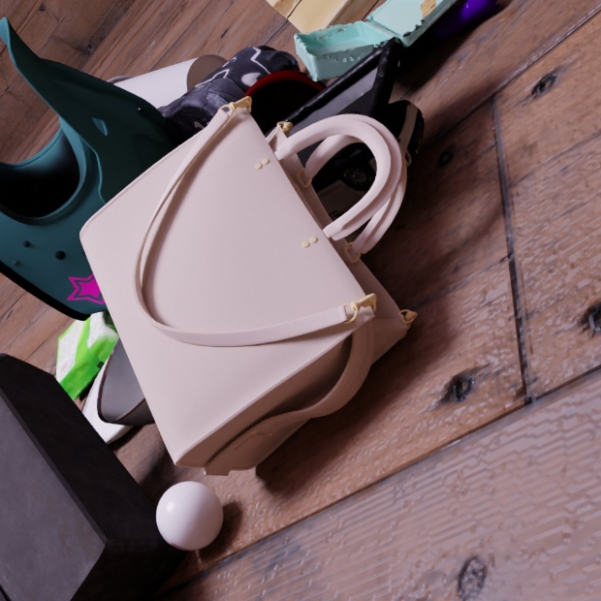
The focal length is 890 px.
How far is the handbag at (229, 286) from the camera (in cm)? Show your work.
Edge pixels: (246, 97), (246, 470)
Actual span ≈ 22.1 cm
Span in pixels = 470 − 97 = 373 px
Depth = focal length × actual span ÷ span in pixels = 890 × 22.1 ÷ 373 = 52.7 cm
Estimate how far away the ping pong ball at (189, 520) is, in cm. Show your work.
Edge pixels: (189, 481), (189, 551)
Actual span ≈ 4.2 cm
Span in pixels = 551 − 481 = 70 px
Depth = focal length × actual span ÷ span in pixels = 890 × 4.2 ÷ 70 = 53.4 cm
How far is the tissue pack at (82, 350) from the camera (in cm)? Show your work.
Edge pixels: (107, 313), (60, 385)
Actual span ≈ 9.1 cm
Span in pixels = √((107 − 60)² + (385 − 313)²) = 86 px
Depth = focal length × actual span ÷ span in pixels = 890 × 9.1 ÷ 86 = 94.2 cm
